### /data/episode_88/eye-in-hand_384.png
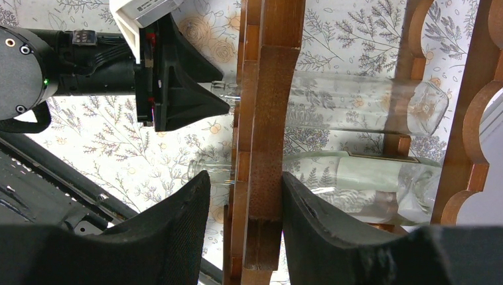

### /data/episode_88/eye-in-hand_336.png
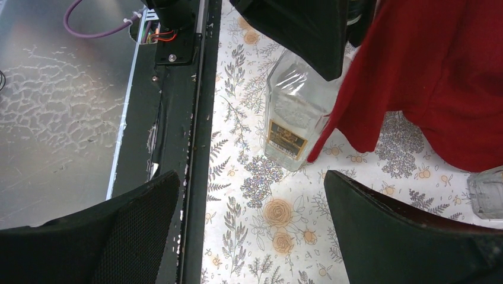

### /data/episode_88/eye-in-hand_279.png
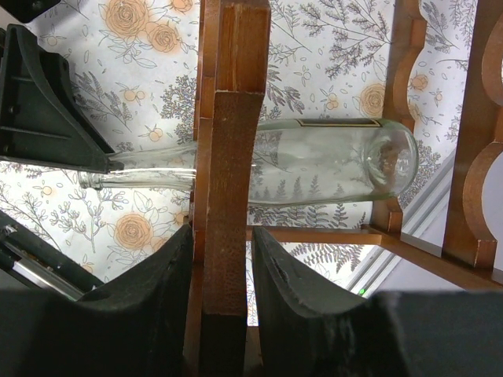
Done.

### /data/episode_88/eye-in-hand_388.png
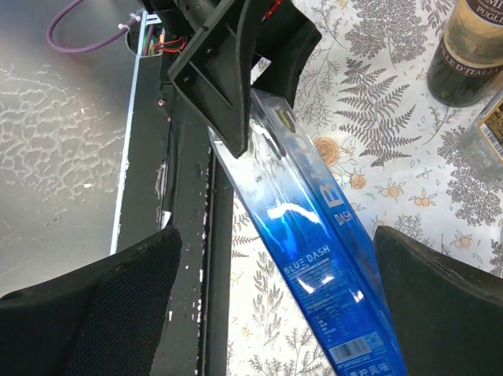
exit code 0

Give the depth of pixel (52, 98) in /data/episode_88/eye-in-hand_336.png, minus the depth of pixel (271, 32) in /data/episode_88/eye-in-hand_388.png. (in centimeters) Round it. 19 cm
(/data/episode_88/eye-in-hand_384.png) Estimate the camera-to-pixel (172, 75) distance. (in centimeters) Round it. 25 cm
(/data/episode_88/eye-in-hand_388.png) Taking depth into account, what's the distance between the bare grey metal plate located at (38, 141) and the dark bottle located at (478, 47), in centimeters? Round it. 58 cm
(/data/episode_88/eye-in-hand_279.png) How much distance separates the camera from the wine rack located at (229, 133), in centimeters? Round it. 12 cm
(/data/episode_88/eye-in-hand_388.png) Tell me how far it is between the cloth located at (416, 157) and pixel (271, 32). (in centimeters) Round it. 23 cm
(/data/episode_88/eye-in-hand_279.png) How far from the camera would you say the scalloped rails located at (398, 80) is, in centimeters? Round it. 37 cm
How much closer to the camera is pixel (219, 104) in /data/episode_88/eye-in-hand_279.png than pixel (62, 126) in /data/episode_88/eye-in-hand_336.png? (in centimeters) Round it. 35 cm
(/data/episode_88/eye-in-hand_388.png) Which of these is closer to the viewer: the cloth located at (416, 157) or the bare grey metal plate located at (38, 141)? The cloth
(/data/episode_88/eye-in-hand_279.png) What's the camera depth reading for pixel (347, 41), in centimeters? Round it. 38 cm
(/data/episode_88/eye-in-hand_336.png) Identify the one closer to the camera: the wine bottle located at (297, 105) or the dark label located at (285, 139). The wine bottle
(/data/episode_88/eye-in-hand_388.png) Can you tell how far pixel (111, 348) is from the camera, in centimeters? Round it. 9 cm
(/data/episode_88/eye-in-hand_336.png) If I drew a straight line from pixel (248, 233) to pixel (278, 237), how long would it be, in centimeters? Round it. 4 cm
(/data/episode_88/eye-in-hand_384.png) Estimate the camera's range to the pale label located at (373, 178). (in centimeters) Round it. 35 cm
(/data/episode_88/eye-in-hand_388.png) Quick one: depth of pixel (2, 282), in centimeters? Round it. 49 cm
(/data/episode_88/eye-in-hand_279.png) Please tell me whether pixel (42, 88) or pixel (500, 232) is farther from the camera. Pixel (500, 232)
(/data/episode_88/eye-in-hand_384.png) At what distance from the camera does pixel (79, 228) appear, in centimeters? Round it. 38 cm
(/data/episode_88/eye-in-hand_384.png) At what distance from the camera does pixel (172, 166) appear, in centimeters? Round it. 38 cm
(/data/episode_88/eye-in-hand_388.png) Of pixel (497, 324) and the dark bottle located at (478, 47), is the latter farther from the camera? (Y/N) Y
